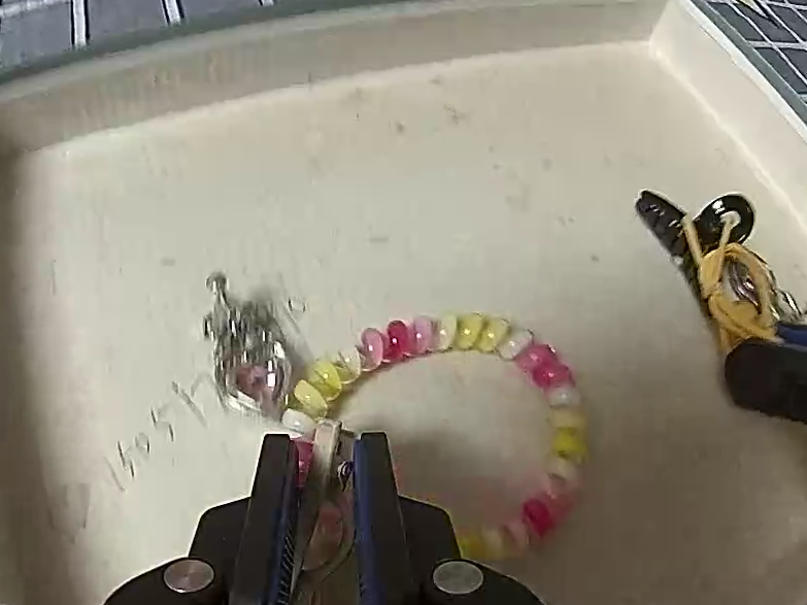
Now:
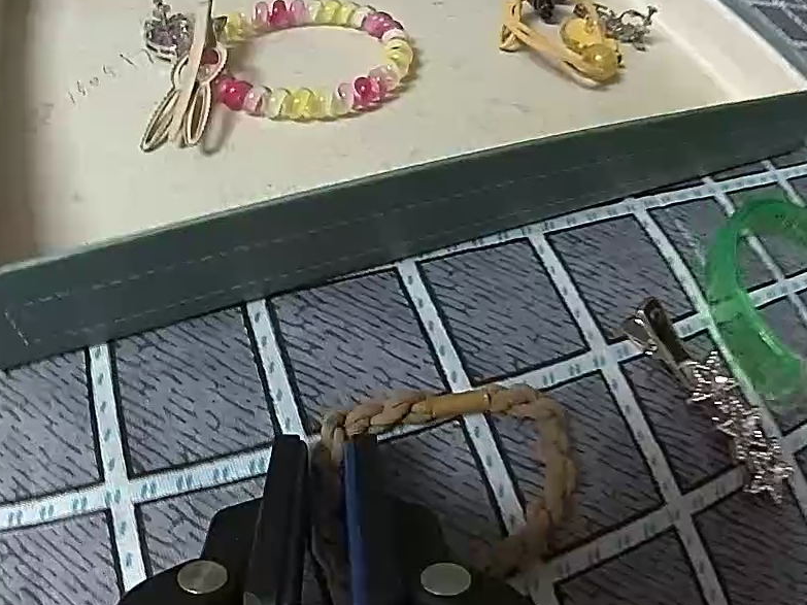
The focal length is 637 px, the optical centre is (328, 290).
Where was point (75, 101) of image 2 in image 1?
[121, 484]
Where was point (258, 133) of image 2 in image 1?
hidden
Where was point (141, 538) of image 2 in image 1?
out of view
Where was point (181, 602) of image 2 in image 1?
on the gripper
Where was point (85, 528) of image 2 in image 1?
out of view
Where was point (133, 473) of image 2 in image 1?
out of view
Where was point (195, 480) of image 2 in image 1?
out of view
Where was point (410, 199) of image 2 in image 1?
out of view
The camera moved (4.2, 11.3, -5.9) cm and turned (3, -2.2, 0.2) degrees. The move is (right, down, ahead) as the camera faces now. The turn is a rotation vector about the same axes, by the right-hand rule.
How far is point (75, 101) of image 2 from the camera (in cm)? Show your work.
In image 1: (121, 484)
Lens distortion: too large to triangulate
Estimated depth: about 19.1 cm
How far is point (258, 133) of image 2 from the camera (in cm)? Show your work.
In image 1: hidden, so can't triangulate
Estimated depth: about 18.3 cm
